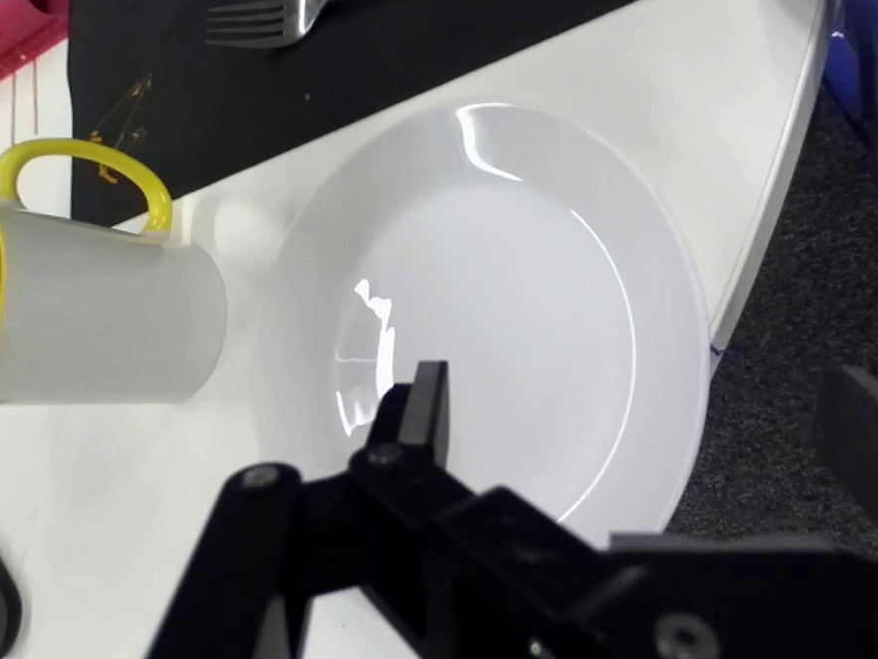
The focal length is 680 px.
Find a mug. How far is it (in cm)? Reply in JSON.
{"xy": [98, 308], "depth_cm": 27.4}
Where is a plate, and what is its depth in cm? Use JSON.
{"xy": [508, 274], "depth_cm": 25.2}
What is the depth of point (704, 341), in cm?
19.9
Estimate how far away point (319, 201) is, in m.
0.28
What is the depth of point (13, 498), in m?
0.41
